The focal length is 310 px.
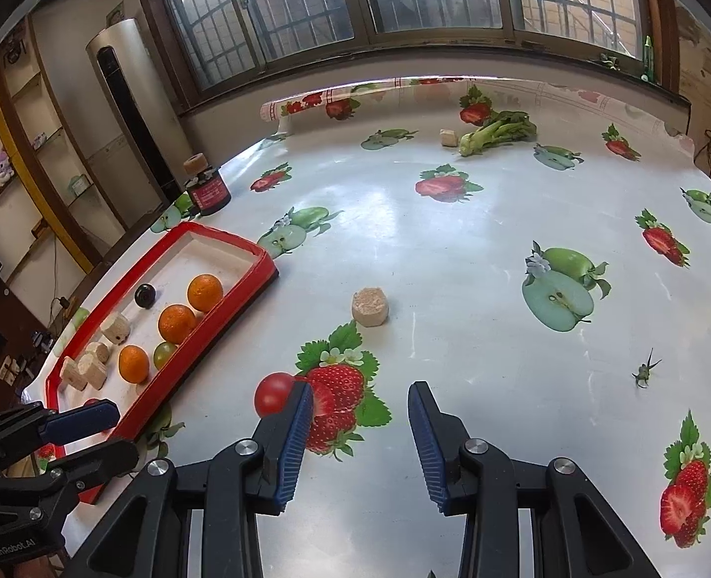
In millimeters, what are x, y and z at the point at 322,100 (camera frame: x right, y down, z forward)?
(-60, -340, 474)

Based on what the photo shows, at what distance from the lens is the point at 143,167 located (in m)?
1.52

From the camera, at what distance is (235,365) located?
217 millimetres

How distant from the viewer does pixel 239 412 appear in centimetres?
18.9

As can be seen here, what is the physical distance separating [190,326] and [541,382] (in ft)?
0.89

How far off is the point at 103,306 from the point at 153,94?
6.003ft

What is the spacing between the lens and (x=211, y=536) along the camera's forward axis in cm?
4.2

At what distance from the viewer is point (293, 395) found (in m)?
0.10

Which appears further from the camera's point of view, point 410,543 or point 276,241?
point 276,241

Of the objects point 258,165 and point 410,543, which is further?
point 258,165

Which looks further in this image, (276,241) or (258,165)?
(258,165)

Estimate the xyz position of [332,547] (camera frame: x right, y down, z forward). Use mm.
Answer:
(-13, 136, 119)

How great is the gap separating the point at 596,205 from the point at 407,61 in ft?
3.72

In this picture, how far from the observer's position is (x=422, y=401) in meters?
0.10

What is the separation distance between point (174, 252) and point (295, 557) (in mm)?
378

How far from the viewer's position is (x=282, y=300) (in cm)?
25.2

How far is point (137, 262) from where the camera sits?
325 millimetres
